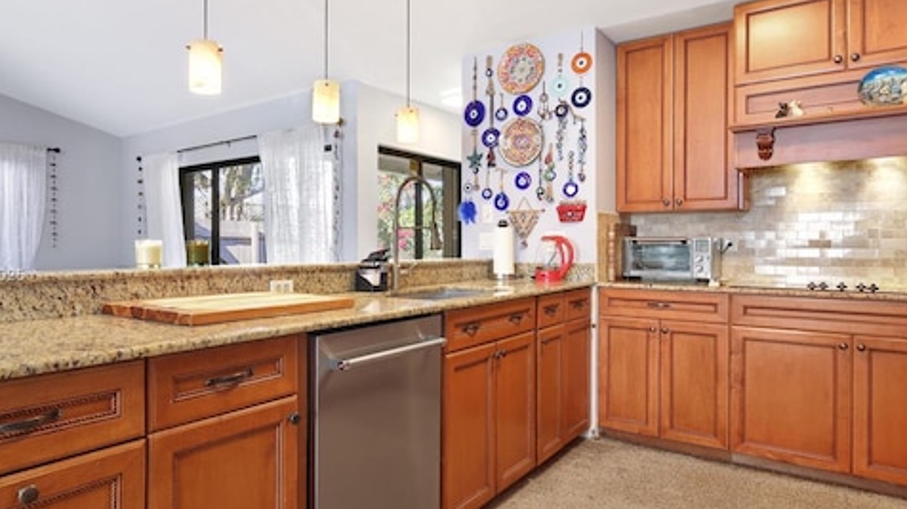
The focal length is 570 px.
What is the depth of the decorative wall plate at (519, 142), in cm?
348.3
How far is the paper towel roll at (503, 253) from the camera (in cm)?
331.2
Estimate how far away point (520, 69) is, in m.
3.479
